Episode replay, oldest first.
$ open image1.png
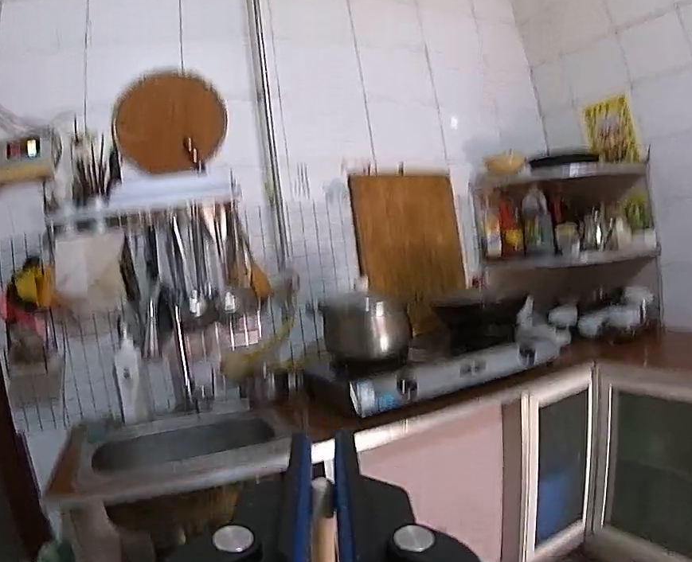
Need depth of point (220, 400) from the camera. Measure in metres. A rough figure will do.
~1.4 m

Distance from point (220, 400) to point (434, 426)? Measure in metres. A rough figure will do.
~0.7 m

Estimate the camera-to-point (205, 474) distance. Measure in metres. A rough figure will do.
~0.9 m

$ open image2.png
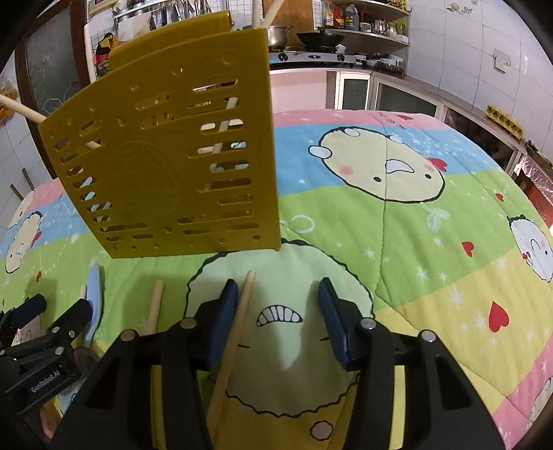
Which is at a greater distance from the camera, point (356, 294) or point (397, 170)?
point (397, 170)

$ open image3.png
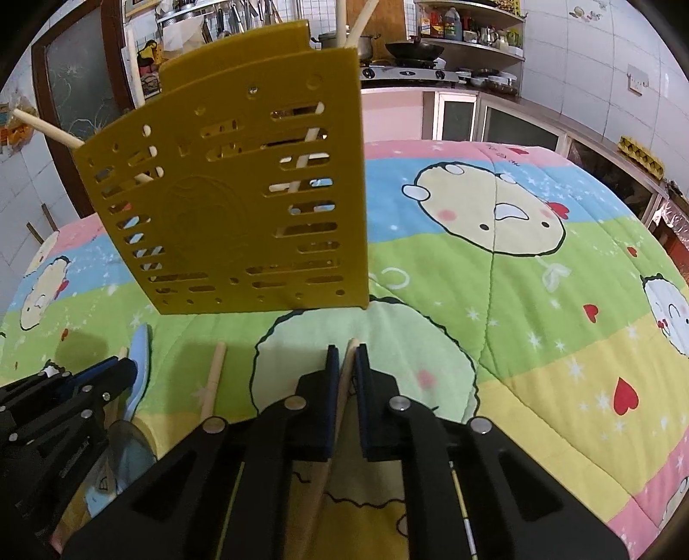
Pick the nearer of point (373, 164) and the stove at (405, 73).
point (373, 164)

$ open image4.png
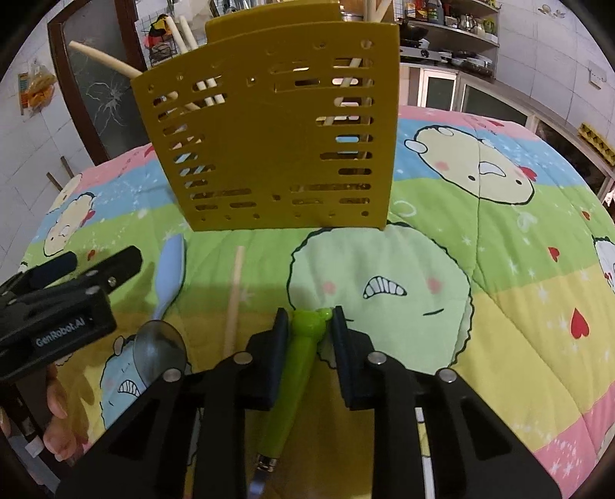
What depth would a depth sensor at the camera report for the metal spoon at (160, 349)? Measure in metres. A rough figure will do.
~0.1 m

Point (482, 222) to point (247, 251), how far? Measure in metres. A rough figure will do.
~0.2 m

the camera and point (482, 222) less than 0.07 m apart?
no

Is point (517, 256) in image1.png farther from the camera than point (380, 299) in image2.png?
yes

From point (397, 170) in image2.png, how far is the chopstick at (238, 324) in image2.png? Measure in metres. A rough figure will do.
~0.2 m

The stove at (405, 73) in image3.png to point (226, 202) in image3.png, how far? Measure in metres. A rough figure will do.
~1.3 m

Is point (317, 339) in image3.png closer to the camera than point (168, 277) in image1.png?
yes

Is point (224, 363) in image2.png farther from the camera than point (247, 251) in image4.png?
no

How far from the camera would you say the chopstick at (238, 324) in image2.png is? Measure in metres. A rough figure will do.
~0.1 m

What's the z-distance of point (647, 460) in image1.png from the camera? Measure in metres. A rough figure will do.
~1.2 m

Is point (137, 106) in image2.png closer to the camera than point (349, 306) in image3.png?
yes

